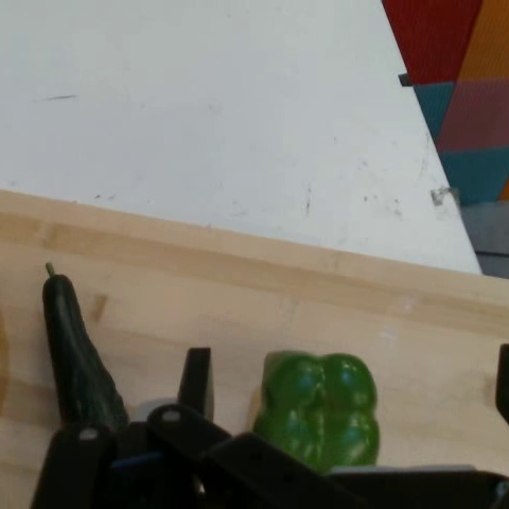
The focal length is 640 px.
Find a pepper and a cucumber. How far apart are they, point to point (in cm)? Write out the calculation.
Pepper: at (318, 409), depth ≈ 29.7 cm
Cucumber: at (80, 349), depth ≈ 37.6 cm
Gap across the image ≈ 13.0 cm
Depth gap = 37.6 − 29.7 = 7.9 cm
Straight-line distance = √(gap across the image² + depth gap²) = √(13.0² + 7.9²) = 15.2 cm
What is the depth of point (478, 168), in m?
1.062
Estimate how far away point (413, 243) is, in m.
0.457
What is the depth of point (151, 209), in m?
0.487
